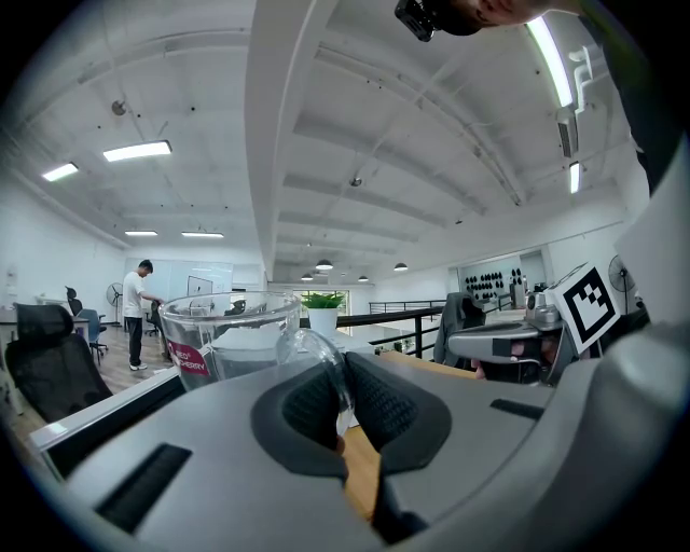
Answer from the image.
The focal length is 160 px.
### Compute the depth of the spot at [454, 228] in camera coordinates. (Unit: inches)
approx. 220.6 in

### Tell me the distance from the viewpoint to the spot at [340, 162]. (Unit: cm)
approx. 289.9 cm

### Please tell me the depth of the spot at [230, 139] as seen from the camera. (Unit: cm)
approx. 196.8 cm

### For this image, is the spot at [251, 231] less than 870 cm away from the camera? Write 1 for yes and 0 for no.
1

